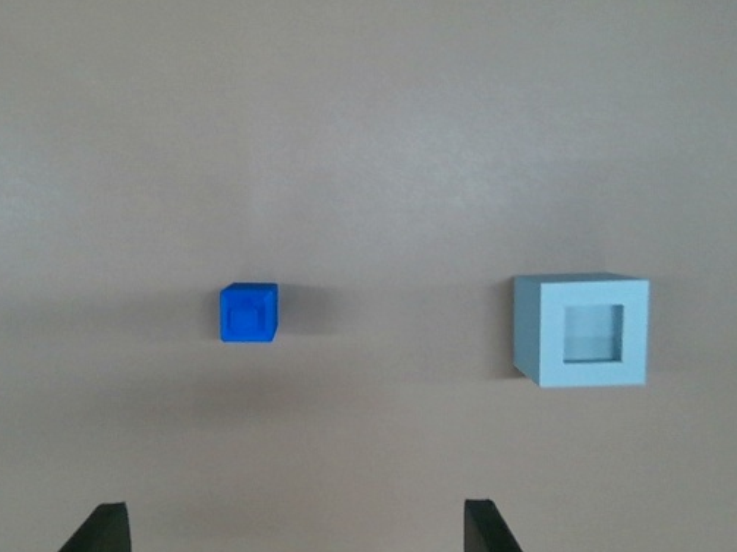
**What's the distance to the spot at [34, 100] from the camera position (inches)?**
20.8 inches.

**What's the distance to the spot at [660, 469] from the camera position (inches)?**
22.8 inches.

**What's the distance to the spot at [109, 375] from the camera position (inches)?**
21.7 inches.

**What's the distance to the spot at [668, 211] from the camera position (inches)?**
22.1 inches.

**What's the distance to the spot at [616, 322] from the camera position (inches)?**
19.4 inches.

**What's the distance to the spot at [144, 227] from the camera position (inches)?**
21.3 inches.

